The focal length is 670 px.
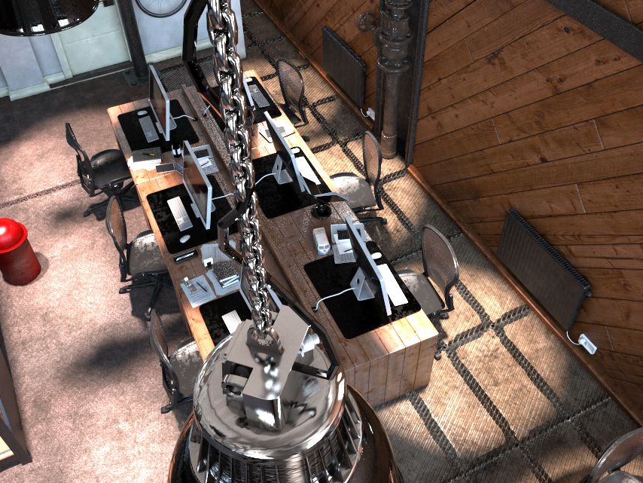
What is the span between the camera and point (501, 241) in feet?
20.6

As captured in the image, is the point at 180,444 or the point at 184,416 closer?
the point at 180,444

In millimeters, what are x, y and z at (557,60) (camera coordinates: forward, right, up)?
(4910, 1728, 1324)

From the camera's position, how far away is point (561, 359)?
5.91m

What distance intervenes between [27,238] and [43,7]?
5046 mm

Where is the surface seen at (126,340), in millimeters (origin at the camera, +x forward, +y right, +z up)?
(6104, -1794, -905)

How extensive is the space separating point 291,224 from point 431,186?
1990mm

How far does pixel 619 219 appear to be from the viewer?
492 centimetres

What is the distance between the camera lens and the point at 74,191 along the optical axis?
7488 mm

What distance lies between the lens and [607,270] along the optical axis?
522 cm

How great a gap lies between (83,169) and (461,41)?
3913mm

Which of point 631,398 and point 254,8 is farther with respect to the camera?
point 254,8

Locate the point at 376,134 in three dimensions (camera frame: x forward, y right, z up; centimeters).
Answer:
(808, 67, 130)

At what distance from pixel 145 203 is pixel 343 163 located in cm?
248

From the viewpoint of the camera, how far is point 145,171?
259 inches

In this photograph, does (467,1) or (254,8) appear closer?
(467,1)

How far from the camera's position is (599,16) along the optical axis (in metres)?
4.35

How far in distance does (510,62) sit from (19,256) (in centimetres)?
478

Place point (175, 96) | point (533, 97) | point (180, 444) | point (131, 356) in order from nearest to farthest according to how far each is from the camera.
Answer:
point (180, 444) → point (533, 97) → point (131, 356) → point (175, 96)

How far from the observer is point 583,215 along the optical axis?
5259 mm

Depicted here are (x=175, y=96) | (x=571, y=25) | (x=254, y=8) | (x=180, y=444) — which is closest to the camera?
(x=180, y=444)

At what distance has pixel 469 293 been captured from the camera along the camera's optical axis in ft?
21.1

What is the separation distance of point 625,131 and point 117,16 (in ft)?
22.3
